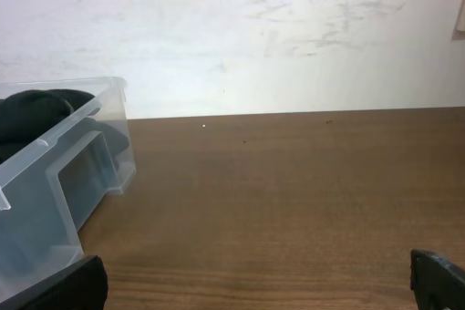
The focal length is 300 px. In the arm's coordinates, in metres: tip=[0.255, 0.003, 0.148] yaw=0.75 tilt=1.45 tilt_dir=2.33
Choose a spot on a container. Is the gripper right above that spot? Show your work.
Container: at (25, 209)
Going straight down, the gripper lands: below the picture
Offset right in the picture: about -0.185 m
Offset up in the picture: about 0.120 m
Picture right, in the arm's axes = (cos(yaw), sin(yaw)) = (cos(0.75), sin(0.75)) = (0.732, 0.682)
Picture up, in the arm's axes = (-sin(yaw), cos(yaw)) = (-0.682, 0.732)
Move = offset right * picture right + offset up * picture up = -0.185 * (0.732, 0.682) + 0.120 * (-0.682, 0.732) = (-0.217, -0.038) m
Target = tip + move = (0.255, 0.003) + (-0.217, -0.038) = (0.038, -0.035) m
Length of the move = sqrt((-0.217)^2 + (-0.038)^2) = 0.220 m
Lined up (within 0.02 m)? 0.220 >= 0.02, so no
